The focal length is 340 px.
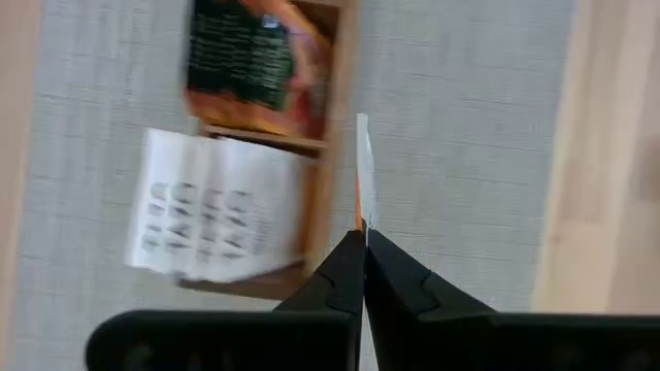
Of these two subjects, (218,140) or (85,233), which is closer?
(218,140)

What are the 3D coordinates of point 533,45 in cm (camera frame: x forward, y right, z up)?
(24.6, 14.9, 10.7)

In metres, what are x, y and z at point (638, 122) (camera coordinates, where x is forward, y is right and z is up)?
(0.249, 0.231, 0.051)

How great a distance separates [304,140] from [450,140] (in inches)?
4.66

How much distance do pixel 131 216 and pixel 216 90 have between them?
5.33 inches

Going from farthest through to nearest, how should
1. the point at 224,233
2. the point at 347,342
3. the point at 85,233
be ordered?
the point at 85,233, the point at 224,233, the point at 347,342

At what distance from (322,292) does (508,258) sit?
23.0cm

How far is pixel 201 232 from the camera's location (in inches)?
6.60

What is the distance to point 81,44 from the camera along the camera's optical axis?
239mm

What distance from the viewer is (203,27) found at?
0.158m

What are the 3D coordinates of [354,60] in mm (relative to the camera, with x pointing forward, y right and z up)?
(245, 15, 95)

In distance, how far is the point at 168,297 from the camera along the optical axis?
240 millimetres

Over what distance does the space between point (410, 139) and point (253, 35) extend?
0.133 meters

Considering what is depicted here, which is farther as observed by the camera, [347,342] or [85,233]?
[85,233]

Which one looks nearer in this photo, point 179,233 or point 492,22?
point 179,233

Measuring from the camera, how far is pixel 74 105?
239 millimetres

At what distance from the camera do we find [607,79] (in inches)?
9.67

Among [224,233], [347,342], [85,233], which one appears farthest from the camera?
[85,233]

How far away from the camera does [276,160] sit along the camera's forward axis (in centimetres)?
17.6

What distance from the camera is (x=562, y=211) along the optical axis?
0.251 meters

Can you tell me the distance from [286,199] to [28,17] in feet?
0.786

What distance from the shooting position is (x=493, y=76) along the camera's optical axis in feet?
0.814
